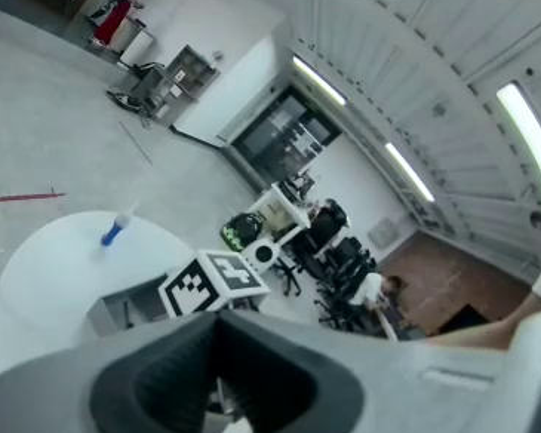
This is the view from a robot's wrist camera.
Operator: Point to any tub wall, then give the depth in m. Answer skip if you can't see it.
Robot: skip
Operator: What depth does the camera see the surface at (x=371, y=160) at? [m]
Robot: 5.00
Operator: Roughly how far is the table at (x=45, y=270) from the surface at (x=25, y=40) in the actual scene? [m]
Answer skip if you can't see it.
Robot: 3.23
